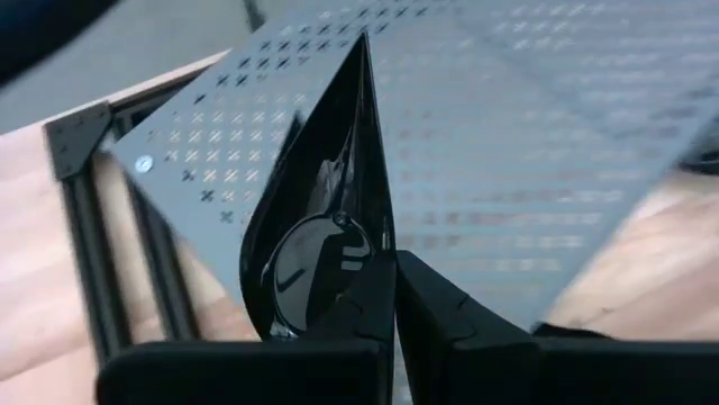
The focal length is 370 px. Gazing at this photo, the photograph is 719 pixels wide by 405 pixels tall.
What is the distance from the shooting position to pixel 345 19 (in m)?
0.216

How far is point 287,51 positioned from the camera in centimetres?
21.1

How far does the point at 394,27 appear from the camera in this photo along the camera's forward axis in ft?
0.701

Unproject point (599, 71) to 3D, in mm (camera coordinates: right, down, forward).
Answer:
(133, -76, 203)

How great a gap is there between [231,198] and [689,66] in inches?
10.30

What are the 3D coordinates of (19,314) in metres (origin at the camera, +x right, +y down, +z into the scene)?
(-0.292, 0.092, 0.307)

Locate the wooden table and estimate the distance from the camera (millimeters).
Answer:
(33,259), 318 millimeters

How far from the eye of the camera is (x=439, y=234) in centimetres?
18.0

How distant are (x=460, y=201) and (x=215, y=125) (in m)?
0.139

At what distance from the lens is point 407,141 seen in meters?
0.194

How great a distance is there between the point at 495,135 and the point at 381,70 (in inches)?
2.89

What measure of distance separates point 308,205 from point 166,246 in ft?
0.804

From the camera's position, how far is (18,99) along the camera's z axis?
0.368 metres

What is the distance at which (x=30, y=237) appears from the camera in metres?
0.323

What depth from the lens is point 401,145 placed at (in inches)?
7.62

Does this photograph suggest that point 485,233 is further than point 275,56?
No

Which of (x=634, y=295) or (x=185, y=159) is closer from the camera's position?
(x=185, y=159)

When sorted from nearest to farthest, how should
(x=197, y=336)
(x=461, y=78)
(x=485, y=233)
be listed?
(x=485, y=233) < (x=461, y=78) < (x=197, y=336)
